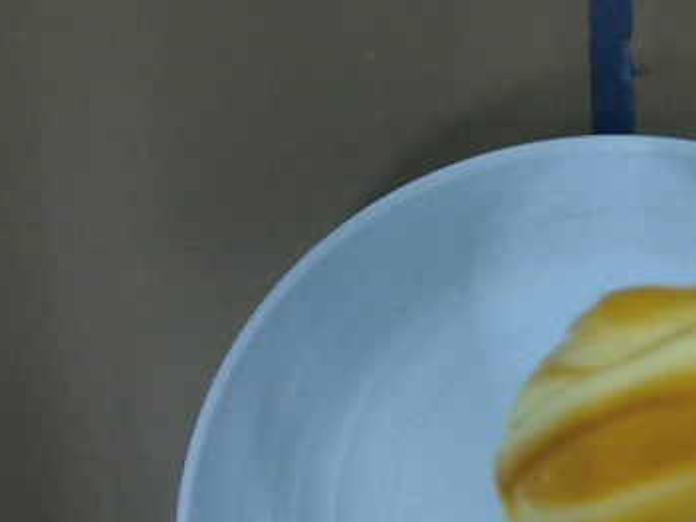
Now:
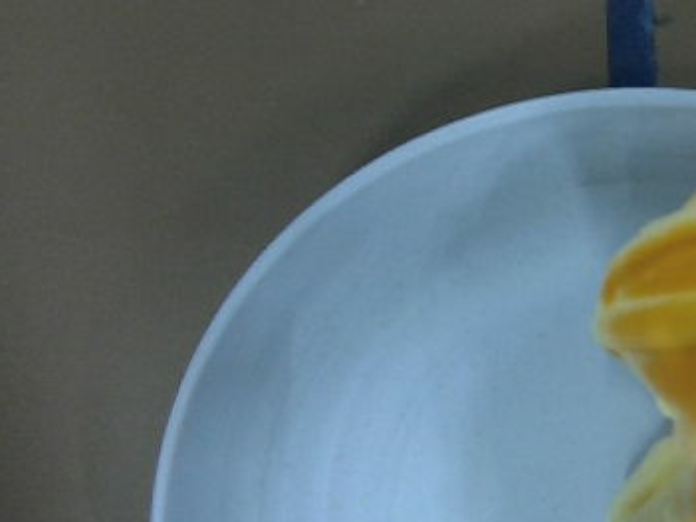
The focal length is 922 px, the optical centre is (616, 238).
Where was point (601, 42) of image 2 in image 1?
[585, 90]
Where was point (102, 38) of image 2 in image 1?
[134, 85]
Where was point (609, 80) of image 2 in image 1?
[592, 124]
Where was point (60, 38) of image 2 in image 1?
[96, 85]
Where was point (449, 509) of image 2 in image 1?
[447, 513]
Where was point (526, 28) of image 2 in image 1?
[517, 78]
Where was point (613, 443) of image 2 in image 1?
hidden
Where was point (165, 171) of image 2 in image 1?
[190, 205]
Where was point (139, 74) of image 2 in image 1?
[167, 117]
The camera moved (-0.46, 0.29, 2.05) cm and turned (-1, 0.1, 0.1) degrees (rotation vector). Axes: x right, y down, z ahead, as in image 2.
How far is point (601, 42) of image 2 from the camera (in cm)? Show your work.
Match in image 1: (585, 90)
Lens distortion: small
With the camera's turn undone = (585, 90) rotated by (1, -0.1, -0.1) degrees = (583, 73)
Parallax in y = 73 - 42 = 31 px
Pixels from centre = 73 - 238 = -165 px
Depth = (focal length * move down - pixels from centre * move ahead) / parallax = (922 * 0.29 - (-165) * 2.05) / 31 = (267.38 - (-338.25)) / 31 = 605.63 / 31 = 19.5 cm
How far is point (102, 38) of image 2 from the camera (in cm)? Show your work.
Match in image 1: (134, 85)
Lens distortion: small
With the camera's turn undone = (134, 85) rotated by (1, -0.1, -0.1) degrees = (130, 69)
Parallax in y = 69 - 38 = 31 px
Pixels from centre = 69 - 238 = -169 px
Depth = (focal length * move down - pixels from centre * move ahead) / parallax = (922 * 0.29 - (-169) * 2.05) / 31 = (267.38 - (-346.45)) / 31 = 613.83 / 31 = 19.8 cm
